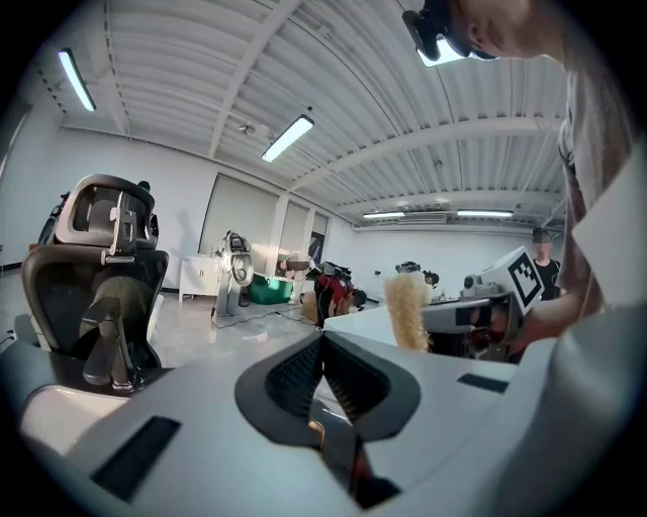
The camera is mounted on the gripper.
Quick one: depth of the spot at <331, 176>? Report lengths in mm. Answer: 3055 mm
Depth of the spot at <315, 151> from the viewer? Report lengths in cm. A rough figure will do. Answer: 237 cm
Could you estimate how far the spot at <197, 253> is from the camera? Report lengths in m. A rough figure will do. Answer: 2.51 m
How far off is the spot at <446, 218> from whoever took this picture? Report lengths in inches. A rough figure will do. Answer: 129 in
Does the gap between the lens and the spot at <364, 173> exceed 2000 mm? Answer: Yep
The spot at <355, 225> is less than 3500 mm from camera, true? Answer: Nope
